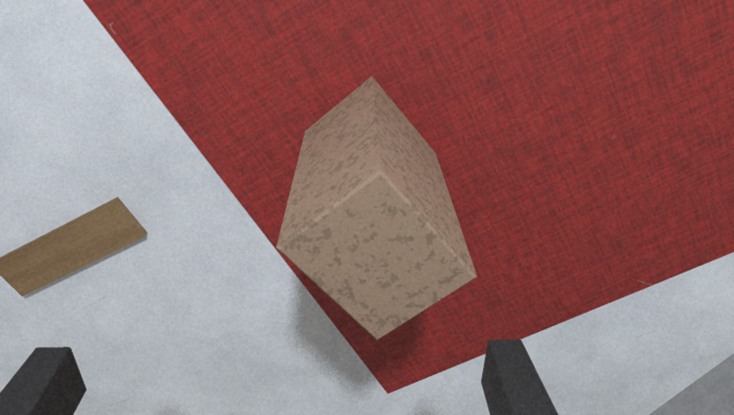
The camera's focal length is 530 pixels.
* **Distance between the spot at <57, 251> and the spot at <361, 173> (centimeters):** 19 cm
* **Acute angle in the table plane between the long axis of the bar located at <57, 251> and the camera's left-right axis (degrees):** 27 deg
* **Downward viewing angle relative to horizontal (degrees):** 62 deg
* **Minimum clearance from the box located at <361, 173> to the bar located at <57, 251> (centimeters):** 9 cm
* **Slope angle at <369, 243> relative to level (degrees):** 0 deg
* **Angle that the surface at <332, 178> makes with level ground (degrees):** 90 deg
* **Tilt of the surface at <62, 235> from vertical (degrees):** 90 deg
